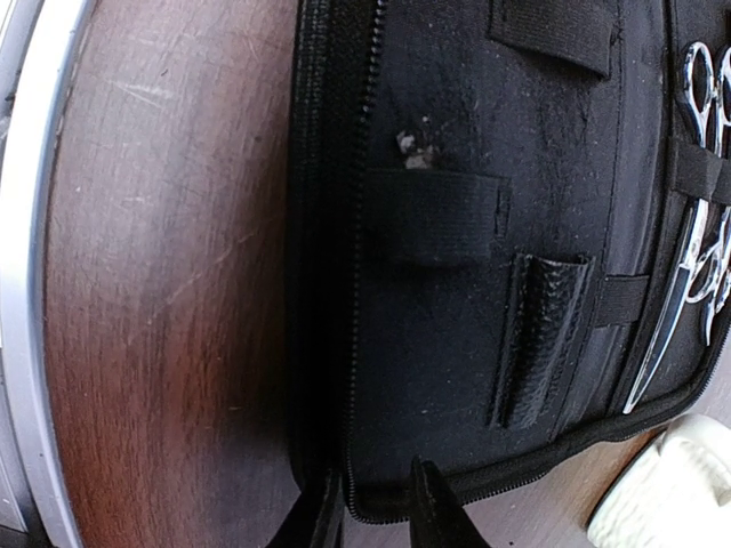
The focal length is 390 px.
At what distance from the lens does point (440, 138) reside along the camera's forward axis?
0.273 feet

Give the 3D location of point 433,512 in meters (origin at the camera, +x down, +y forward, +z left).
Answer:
(0.049, 0.068, -0.013)

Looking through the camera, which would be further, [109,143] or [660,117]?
[660,117]

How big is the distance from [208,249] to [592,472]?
0.203m

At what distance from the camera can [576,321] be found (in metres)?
0.114

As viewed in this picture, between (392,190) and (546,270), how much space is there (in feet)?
0.168

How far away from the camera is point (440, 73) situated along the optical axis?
7.8 centimetres

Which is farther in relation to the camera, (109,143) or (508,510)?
(508,510)

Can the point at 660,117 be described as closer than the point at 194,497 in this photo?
No

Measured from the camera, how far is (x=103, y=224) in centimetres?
6.4

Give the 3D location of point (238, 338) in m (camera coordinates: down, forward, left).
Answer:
(0.015, 0.081, 0.029)

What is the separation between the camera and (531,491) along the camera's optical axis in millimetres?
142

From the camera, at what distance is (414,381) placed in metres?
0.098

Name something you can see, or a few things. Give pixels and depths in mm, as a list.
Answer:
- black case (457, 285): 95 mm

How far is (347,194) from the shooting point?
0.075m

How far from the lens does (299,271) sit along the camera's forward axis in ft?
0.257

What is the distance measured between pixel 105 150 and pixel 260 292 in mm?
44

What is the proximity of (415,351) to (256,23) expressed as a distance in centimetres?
8.3
